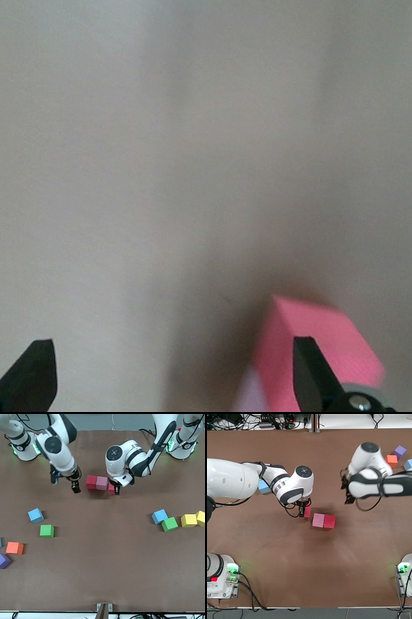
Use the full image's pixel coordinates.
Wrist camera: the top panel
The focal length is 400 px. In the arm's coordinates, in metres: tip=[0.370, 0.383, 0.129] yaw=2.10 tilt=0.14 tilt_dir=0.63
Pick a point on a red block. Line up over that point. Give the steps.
Red block: at (347, 352)
Spot straight below the gripper: (181, 234)
Error right in the picture ≈ 0.105 m
Error up in the picture ≈ -0.062 m
Picture right, in the arm's axes = (cos(yaw), sin(yaw)) = (cos(2.10), sin(2.10)) = (-0.505, 0.863)
Picture up, in the arm's axes = (-sin(yaw), cos(yaw)) = (-0.863, -0.505)
Move = error right × picture right + error up × picture up = 0.105 × (-0.505, 0.863) + (-0.062) × (-0.863, -0.505) = (0.000, 0.122) m
New position = tip + move = (0.370, 0.383) + (0.000, 0.122) = (0.370, 0.505) m
Length of the move = √(0.000² + 0.122²) = 0.122 m
Lined up to begin with (within 0.02 m)? 0.122 ≥ 0.02, so no
